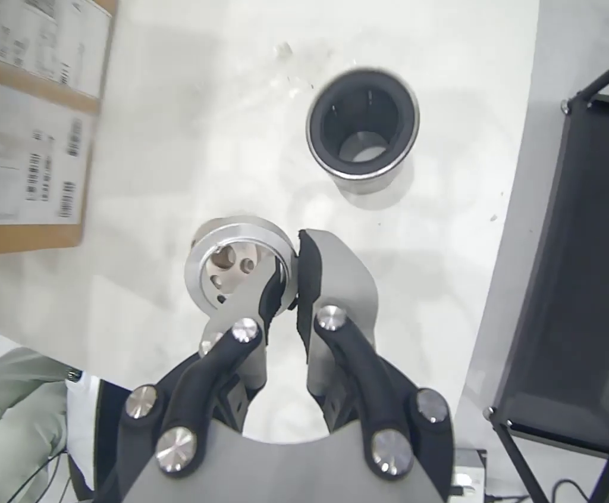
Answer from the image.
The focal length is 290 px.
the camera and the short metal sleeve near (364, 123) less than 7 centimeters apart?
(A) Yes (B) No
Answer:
(B) No
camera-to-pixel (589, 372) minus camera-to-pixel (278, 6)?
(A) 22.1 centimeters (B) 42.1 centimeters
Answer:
(B) 42.1 centimeters
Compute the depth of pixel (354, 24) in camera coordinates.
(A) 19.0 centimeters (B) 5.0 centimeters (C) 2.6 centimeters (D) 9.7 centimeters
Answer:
(A) 19.0 centimeters
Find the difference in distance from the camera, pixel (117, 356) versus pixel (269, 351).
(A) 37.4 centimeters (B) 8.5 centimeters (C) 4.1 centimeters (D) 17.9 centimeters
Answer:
(C) 4.1 centimeters
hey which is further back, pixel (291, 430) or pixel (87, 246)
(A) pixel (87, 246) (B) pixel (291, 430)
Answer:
(A) pixel (87, 246)
